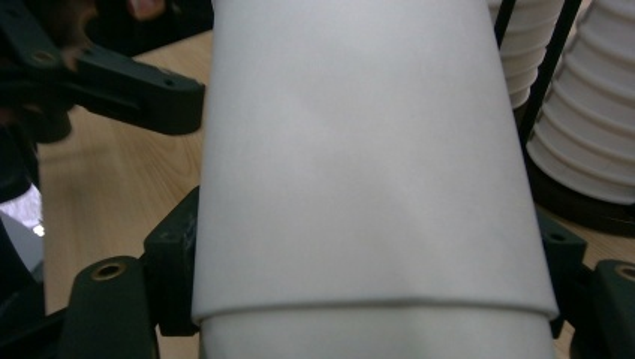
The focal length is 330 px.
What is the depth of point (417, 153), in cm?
6.1
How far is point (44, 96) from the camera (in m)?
0.10
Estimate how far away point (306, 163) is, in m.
0.06
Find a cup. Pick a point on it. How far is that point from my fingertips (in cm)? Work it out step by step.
Where the fingertips would meet: at (342, 198), depth: about 11.2 cm
Cup: at (367, 150), depth: about 6.1 cm
Forward = object depth - fingertip depth = 6.1 - 11.2 = -5.1 cm
Right of the fingertips: about 0.1 cm
Down from the fingertips: about -1.2 cm
Total distance = sqrt(forward^2 + right^2 + down^2) = sqrt((-5.1)^2 + 0.1^2 + (-1.2)^2) = 5.2 cm
